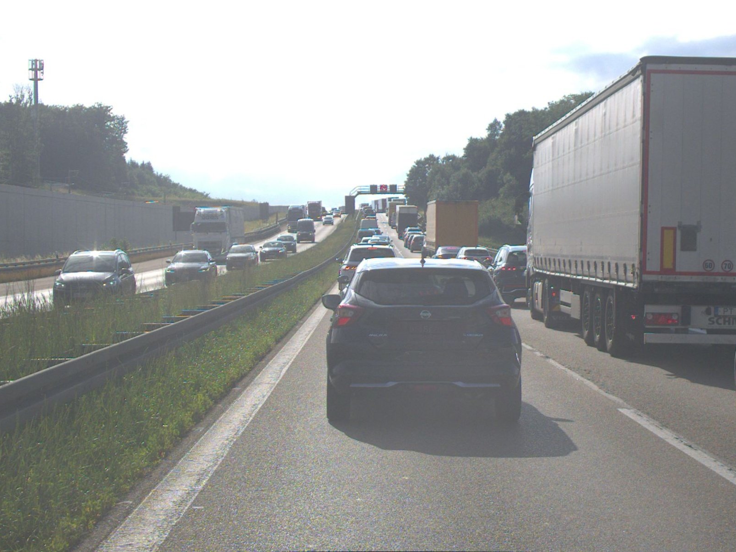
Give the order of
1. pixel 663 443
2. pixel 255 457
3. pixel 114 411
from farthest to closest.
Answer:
pixel 663 443 → pixel 255 457 → pixel 114 411

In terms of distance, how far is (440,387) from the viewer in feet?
44.0

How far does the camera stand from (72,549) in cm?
798

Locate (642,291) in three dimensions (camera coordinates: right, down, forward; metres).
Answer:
(3.90, 0.22, 22.32)

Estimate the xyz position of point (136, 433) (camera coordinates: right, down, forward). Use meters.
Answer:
(-1.66, 1.13, 11.36)

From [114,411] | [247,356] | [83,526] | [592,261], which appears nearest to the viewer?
[83,526]

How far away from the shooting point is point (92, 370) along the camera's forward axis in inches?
452

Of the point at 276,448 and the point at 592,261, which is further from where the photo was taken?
the point at 592,261

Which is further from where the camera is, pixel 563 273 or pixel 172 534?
pixel 563 273

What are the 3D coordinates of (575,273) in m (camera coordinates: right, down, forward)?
(3.79, -0.05, 28.80)

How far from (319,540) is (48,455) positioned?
5.79ft

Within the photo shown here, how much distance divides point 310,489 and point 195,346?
25.7 ft

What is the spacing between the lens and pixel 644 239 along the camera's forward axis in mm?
20761

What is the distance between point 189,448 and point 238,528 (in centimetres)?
359

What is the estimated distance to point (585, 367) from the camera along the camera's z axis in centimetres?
2076

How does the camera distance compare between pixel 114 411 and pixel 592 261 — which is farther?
pixel 592 261

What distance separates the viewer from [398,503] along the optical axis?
9.56 m

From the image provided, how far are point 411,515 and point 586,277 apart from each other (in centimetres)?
1854

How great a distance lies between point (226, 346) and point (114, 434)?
7.71 meters

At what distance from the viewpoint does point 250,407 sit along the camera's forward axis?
15.4 metres

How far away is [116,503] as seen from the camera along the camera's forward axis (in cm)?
926

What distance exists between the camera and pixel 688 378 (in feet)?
63.6

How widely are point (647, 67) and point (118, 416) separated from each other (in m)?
11.2
